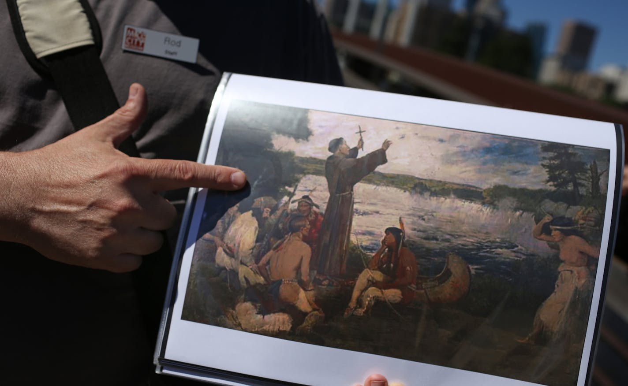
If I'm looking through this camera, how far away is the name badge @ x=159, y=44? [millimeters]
Its depth is about 704mm.

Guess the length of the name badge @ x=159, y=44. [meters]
I make the name badge @ x=159, y=44 about 0.072m.

